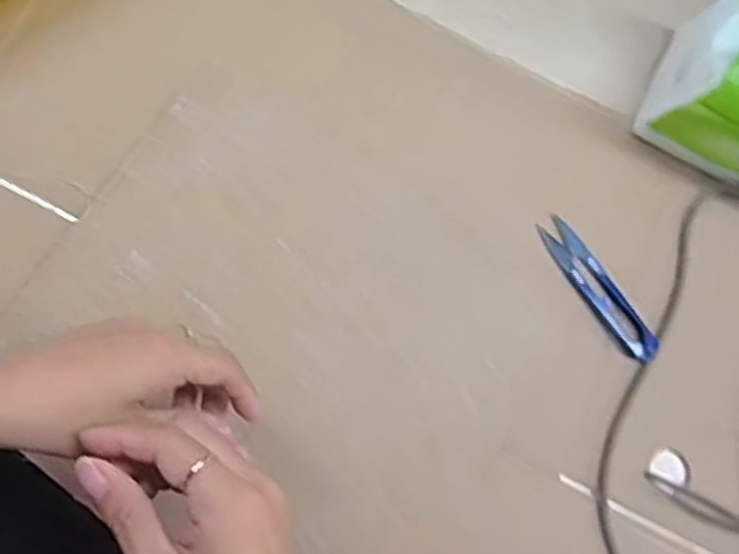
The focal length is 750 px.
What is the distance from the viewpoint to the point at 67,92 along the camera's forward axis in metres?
0.47

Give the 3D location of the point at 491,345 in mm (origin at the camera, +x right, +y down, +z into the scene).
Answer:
(71, 40, 519)

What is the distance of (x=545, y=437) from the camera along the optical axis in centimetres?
52.0

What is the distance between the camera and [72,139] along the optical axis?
461mm

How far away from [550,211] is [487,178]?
4.6 centimetres

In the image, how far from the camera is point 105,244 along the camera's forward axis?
17.83 inches

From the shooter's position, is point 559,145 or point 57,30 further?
point 559,145

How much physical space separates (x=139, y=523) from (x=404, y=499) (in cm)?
22.4

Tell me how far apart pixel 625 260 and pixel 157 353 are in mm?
334

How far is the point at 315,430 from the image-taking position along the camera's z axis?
48.6 centimetres

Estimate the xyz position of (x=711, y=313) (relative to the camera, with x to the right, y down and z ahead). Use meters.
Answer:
(0.209, 0.018, 0.554)

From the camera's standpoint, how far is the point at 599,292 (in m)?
0.54

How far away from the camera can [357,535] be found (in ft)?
1.58

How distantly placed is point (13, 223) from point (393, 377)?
260 millimetres

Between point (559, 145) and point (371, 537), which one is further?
point (559, 145)

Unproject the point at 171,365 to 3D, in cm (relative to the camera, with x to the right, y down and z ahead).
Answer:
(-9.3, 4.1, 34.8)

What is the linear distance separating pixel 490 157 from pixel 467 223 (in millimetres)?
49

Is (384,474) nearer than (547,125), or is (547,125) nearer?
(384,474)

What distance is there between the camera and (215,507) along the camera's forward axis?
29.5 cm

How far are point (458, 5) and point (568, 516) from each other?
355 mm

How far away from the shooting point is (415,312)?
512 mm
